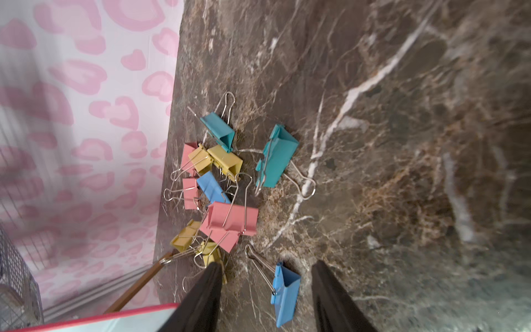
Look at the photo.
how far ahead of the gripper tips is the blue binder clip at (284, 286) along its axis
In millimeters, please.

Approx. 43 mm.

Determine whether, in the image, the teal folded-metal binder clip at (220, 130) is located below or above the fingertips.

In the image, the teal folded-metal binder clip at (220, 130) is above the fingertips.

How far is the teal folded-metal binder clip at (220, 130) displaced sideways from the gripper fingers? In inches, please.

Estimate: 2.0 in left.

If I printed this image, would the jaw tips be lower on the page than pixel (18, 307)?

No.

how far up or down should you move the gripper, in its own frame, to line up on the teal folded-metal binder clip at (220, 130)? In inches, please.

Go 1.0 in up.

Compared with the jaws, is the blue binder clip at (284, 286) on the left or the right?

Pretty sure it's right.

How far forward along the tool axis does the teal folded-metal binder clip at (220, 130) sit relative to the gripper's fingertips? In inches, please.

5.8 in forward.

